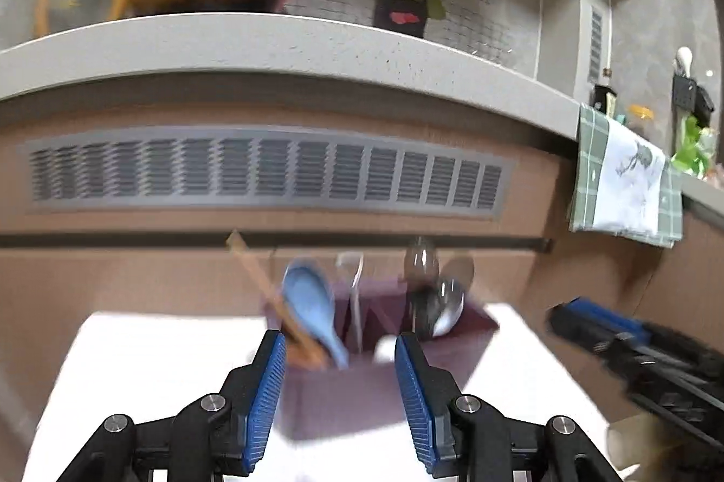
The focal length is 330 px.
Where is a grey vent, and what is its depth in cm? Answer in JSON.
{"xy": [262, 173], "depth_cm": 31.3}
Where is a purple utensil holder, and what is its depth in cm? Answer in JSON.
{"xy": [337, 401], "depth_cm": 22.1}
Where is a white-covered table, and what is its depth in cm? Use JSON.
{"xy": [148, 373], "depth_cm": 27.5}
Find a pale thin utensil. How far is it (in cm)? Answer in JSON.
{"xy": [354, 287], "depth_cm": 28.0}
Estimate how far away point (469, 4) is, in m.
0.755
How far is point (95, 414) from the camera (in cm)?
21.5
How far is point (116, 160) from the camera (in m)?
0.267
